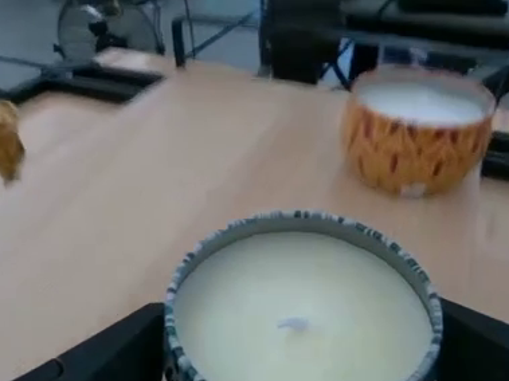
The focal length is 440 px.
To get the small orange-patterned bowl at <418, 114> out of the picture by the longest sideways route, do I slide it right or left?

left

Suppose the small orange-patterned bowl at <418, 114> moved straight down the image without any sideways drift. Would it end up in the left half of the frame?

no

